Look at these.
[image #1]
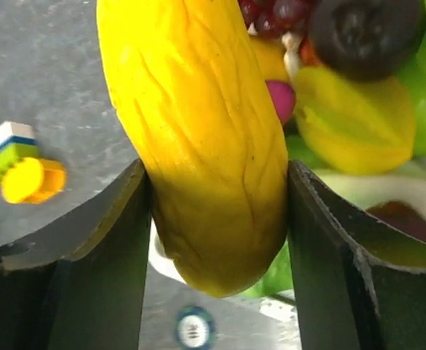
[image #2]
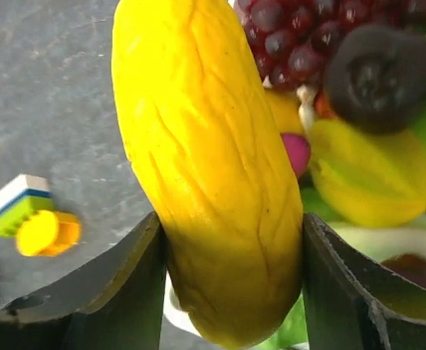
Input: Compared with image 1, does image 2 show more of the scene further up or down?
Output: up
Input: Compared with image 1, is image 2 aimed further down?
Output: no
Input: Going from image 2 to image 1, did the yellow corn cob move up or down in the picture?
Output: up
